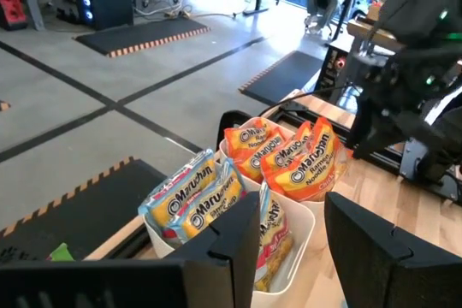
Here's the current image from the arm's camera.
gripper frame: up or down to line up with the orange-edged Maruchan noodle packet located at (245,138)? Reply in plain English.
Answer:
The gripper should go down.
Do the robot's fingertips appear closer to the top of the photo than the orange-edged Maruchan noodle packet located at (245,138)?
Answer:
No.
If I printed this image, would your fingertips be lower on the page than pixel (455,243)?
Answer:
No.
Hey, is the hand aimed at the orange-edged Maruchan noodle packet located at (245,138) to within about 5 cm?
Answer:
no
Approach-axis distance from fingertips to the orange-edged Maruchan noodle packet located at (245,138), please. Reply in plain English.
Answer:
Close to 36.0 cm.
